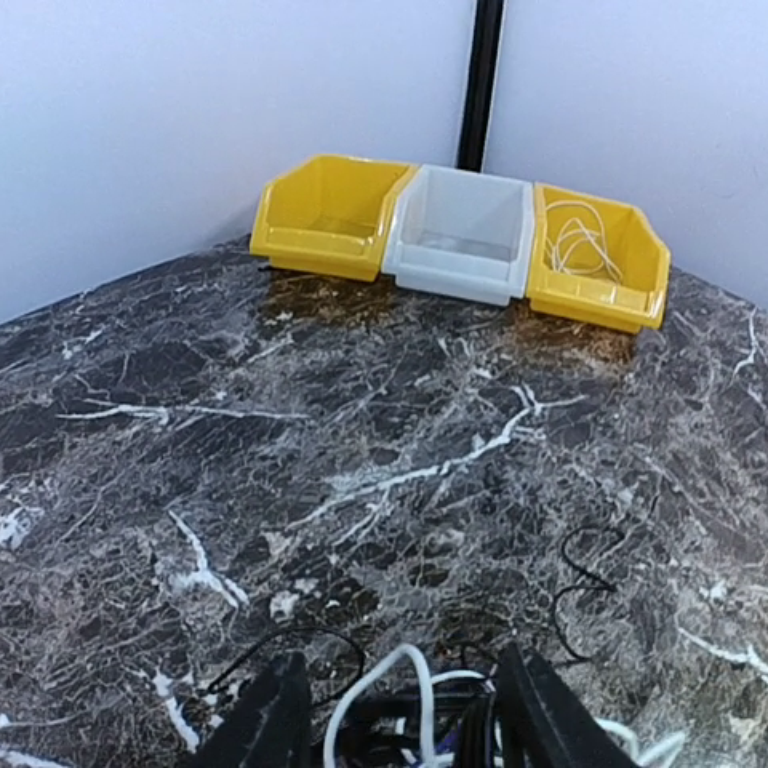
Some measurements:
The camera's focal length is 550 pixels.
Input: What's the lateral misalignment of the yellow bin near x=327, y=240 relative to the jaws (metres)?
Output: left: 0.06 metres
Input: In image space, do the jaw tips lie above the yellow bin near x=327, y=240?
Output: no
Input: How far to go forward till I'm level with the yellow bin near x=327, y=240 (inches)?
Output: about 16 inches
